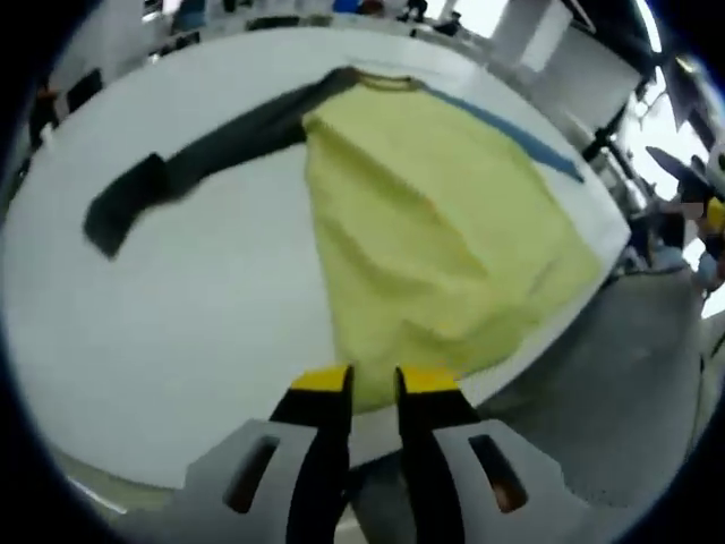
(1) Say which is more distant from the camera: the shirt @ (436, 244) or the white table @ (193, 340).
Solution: The shirt lies farther out.
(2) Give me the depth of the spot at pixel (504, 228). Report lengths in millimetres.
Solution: 204 millimetres.
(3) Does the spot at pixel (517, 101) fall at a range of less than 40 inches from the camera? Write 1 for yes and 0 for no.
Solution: 1
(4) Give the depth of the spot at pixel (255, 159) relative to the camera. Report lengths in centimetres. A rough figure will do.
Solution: 19 centimetres from the camera.
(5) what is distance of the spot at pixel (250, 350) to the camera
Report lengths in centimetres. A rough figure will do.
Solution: Looks like 12 centimetres.
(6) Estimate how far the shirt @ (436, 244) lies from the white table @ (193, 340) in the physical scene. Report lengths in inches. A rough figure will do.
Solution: About 7 inches.
